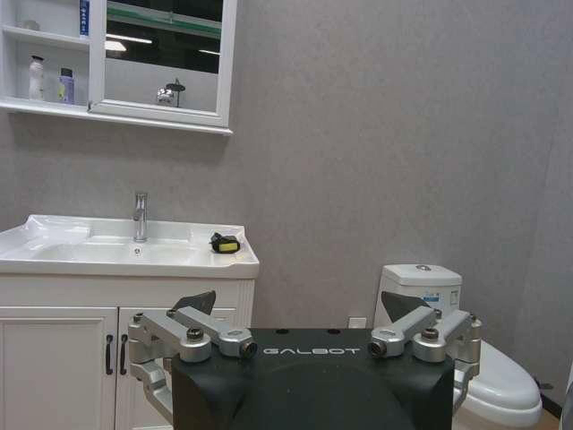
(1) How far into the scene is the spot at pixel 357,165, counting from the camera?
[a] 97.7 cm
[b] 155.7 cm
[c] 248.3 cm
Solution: b
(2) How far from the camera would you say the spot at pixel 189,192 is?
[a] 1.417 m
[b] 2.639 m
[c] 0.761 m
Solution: a
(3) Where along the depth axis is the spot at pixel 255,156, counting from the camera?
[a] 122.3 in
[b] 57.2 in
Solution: b
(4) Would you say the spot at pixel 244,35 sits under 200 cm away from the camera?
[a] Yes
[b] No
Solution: a
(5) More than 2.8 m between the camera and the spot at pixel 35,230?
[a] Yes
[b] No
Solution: b
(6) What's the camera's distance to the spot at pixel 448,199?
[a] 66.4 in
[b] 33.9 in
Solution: a
